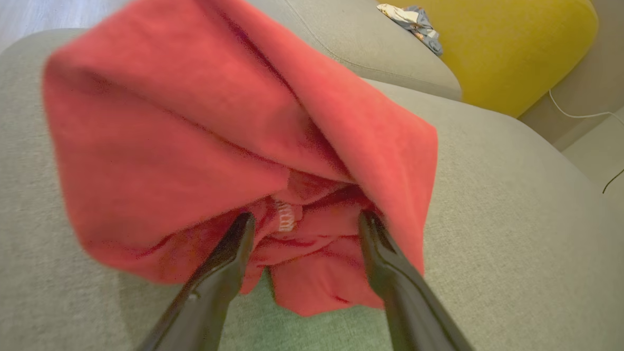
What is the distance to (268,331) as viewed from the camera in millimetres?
132

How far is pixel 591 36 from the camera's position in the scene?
2.339 ft

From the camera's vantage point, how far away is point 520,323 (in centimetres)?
20.1

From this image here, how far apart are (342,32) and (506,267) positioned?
528mm

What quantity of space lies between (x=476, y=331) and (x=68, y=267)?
9.69 inches

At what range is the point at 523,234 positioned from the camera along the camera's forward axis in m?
0.283

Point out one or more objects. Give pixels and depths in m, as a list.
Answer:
- yellow cushion (494,40): 0.788 m
- seat (494,225): 0.274 m

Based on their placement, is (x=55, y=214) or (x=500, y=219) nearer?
(x=55, y=214)

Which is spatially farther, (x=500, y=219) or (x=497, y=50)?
(x=497, y=50)

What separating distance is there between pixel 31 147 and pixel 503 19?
41.55 inches

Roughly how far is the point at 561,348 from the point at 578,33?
0.903 m

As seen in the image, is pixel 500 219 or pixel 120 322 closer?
pixel 120 322

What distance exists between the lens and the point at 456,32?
0.870 m

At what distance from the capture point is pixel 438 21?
0.911m

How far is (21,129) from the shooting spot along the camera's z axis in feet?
0.526

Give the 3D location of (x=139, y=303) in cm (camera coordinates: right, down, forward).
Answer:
(-8.1, 6.1, 12.0)

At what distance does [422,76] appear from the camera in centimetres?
63.9

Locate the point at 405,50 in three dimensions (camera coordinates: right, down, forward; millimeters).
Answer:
(226, -302, 643)
